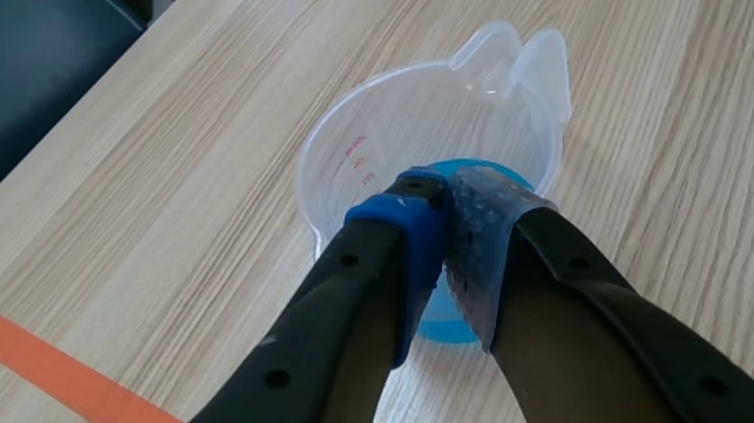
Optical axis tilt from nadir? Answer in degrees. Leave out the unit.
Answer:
40
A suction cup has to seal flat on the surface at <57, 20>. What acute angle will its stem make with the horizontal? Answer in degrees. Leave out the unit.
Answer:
28
